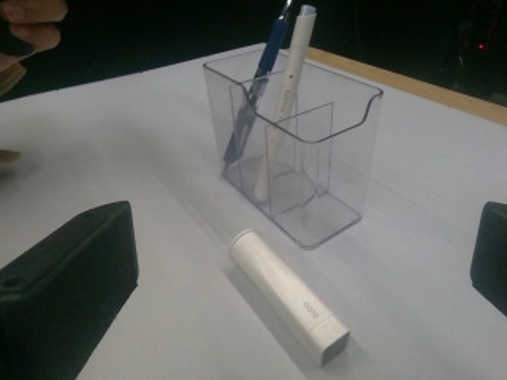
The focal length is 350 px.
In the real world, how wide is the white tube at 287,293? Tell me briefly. Approximately 2.2cm.
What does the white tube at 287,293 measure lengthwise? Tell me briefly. Looks like 8.7cm.
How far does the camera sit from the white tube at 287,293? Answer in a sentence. The white tube at 287,293 sits about 18.9cm away.
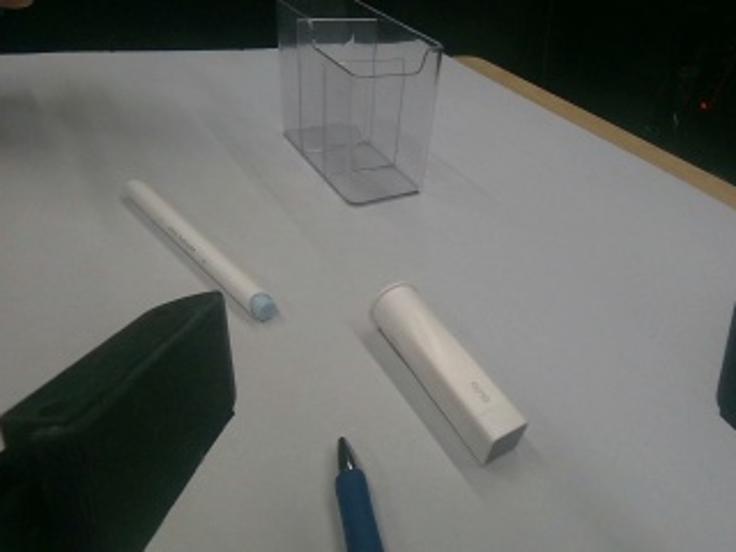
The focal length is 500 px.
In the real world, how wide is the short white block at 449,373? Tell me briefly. Approximately 2.3cm.
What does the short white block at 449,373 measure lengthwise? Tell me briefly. Looks like 8.9cm.
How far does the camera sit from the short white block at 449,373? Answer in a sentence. The short white block at 449,373 sits about 20.5cm away.
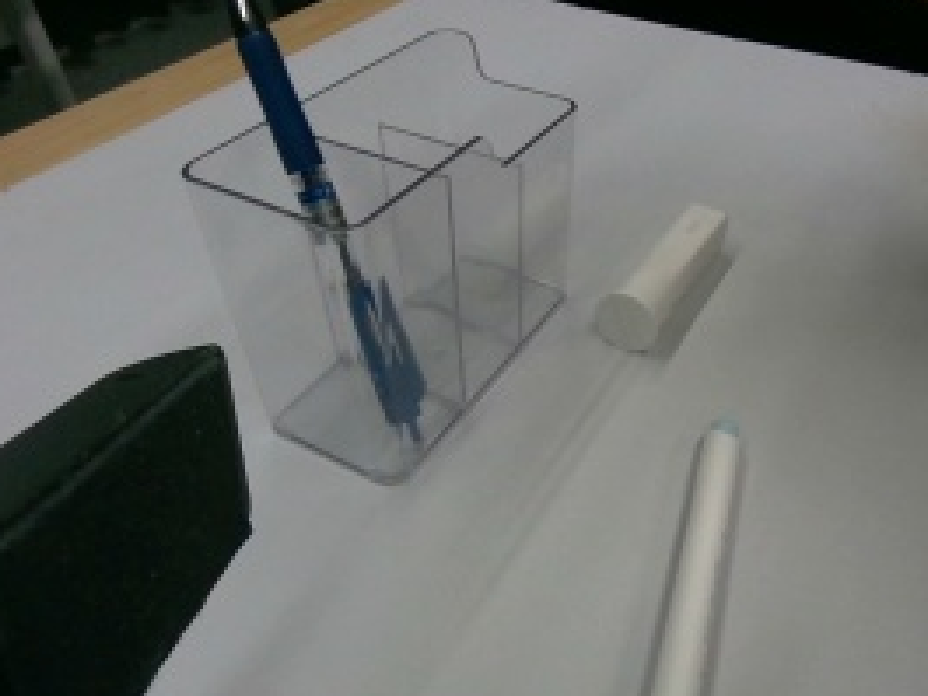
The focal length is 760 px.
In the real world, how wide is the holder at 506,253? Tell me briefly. Approximately 12.8cm.
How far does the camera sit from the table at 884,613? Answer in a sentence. The table at 884,613 sits about 23.0cm away.
